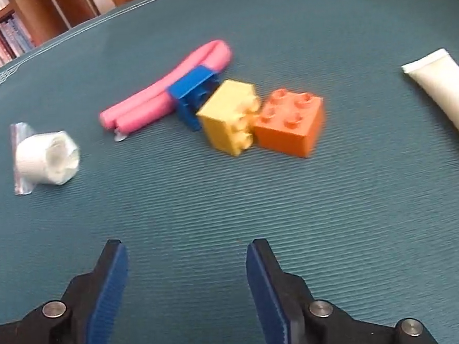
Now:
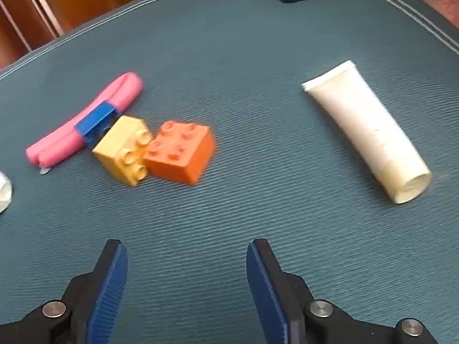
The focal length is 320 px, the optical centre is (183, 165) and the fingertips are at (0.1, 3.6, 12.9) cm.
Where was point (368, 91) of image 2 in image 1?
out of view
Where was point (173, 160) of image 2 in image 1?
[291, 129]
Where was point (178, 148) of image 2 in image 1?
[296, 116]
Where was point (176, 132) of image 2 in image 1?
[289, 100]
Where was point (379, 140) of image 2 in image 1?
out of view
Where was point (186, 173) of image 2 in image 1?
[303, 143]
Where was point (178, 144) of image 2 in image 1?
[295, 112]
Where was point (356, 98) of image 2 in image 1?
[456, 83]
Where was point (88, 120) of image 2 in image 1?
[182, 83]
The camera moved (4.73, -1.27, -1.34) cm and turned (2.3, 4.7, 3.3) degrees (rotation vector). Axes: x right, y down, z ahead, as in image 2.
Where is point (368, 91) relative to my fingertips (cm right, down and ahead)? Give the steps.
Match in image 1: out of view, so can't triangulate
Estimated depth: about 15.7 cm
Right of the camera: about 10.5 cm
Down from the camera: about -4.2 cm
From the fingertips = (right, down, depth) - fingertips = (10.5, -4.2, 15.7) - (0.1, 3.6, 12.9) = (10.4, -7.8, 2.8) cm
Would closing now pinch that exact spot? no
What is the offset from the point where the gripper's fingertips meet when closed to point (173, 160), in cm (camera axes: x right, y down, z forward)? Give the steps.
Match in image 1: (291, 129)
Lens distortion: small
With the camera's turn undone = (291, 129) rotated by (-2.3, -4.7, -3.3) degrees = (260, 137)
Disparity in x = 260 - 173 = 87 px
Pixels from centre = 260 - 183 = 77 px
Depth = (focal length * move right - pixels from centre * move ahead) / disparity = (320 * 4.73 - 77 * (-1.34)) / 87 = (1513.6 - (-103.18)) / 87 = 1616.78 / 87 = 18.6 cm
Right of the camera = (x - centre x) * depth / focal length = (173 - 183) * 18.6 / 320 = -0.6 cm
Down from the camera = (y - centre y) * depth / focal length = (160 - 165) * 18.6 / 320 = -0.3 cm
From the fingertips = (right, down, depth) - fingertips = (-0.6, -0.3, 18.6) - (0.1, 3.6, 12.9) = (-0.7, -3.9, 5.7) cm
Would closing now pinch that exact spot? no
